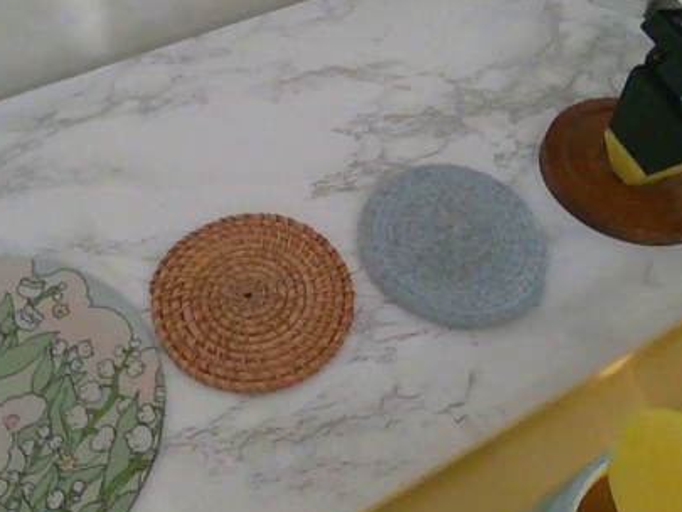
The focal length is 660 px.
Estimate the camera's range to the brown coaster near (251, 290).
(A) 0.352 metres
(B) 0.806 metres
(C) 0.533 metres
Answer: A
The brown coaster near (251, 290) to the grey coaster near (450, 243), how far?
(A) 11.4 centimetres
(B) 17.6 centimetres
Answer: A
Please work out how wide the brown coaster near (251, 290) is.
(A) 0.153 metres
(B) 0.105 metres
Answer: B
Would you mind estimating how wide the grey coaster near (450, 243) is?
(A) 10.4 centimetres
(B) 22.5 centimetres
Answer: A
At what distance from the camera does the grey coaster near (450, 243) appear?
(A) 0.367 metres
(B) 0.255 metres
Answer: A
